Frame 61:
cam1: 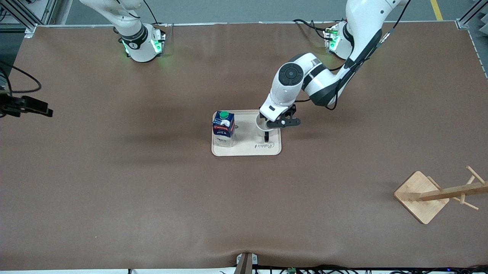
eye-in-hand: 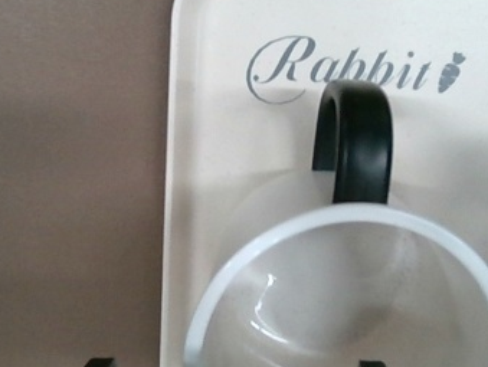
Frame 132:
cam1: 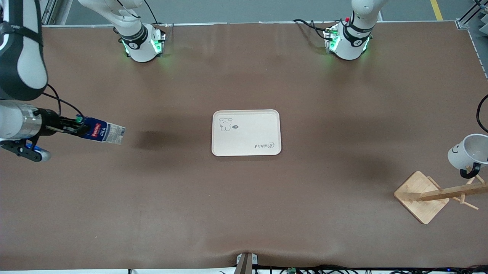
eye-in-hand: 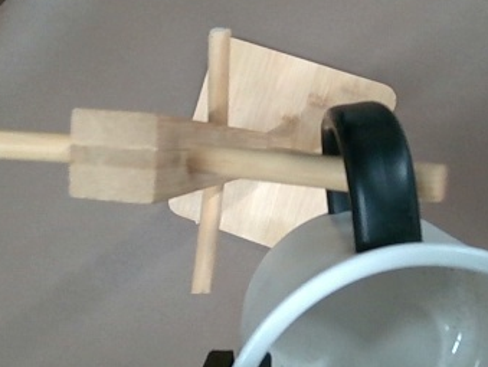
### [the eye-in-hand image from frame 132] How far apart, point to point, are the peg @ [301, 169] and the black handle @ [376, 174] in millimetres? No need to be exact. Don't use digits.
Thirty-eight millimetres

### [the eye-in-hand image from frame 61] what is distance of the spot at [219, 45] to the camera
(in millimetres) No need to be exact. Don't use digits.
Two hundred twenty-two millimetres

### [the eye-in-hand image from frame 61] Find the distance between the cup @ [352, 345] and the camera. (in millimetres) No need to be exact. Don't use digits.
Two hundred forty-four millimetres

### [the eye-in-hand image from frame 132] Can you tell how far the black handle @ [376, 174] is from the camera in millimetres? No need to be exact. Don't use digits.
One hundred twenty-eight millimetres

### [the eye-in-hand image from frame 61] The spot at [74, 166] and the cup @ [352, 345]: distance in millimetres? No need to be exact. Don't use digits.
One hundred forty-three millimetres

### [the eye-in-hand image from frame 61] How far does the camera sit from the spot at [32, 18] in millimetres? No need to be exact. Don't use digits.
Two hundred twenty-five millimetres

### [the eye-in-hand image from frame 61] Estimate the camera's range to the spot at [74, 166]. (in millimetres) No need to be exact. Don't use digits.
Two hundred thirty-seven millimetres

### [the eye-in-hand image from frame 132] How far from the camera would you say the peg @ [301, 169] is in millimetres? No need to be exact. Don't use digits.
One hundred sixty-four millimetres

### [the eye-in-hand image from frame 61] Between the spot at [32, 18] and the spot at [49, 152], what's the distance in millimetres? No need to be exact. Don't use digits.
Fifty-four millimetres

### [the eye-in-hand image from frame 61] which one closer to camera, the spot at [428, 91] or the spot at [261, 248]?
The spot at [261, 248]

